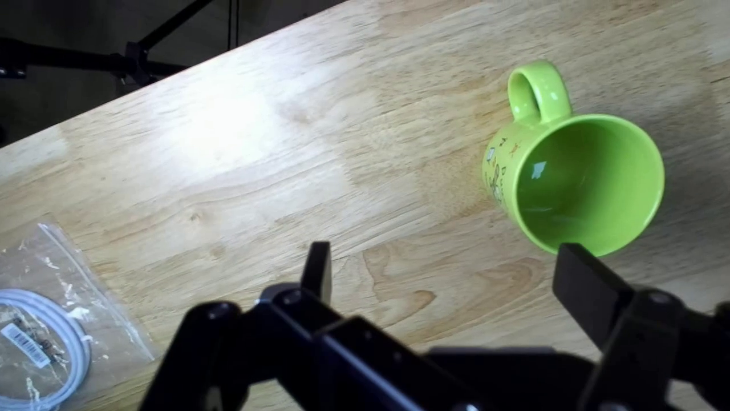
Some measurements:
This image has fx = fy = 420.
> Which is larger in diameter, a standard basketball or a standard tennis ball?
A standard basketball
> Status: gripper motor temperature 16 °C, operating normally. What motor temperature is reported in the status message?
16 °C
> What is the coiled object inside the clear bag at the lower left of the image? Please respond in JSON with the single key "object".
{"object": "white cable or tubing"}
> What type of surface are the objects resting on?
A light wooden tabletop
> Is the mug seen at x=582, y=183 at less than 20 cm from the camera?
No
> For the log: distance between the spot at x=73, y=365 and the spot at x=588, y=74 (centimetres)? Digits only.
51.9
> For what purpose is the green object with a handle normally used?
Drinking beverages
